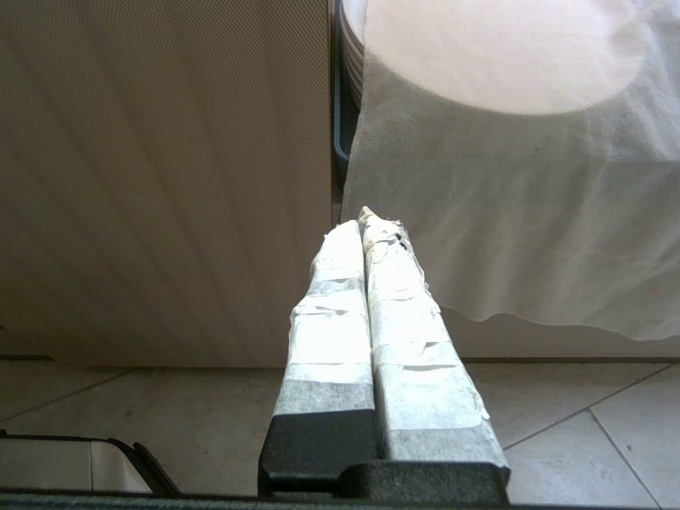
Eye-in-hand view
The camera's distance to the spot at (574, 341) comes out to 603 mm.
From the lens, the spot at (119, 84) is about 237 mm away.
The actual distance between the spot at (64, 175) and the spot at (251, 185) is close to 125 mm.
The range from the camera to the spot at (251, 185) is 310 mm.
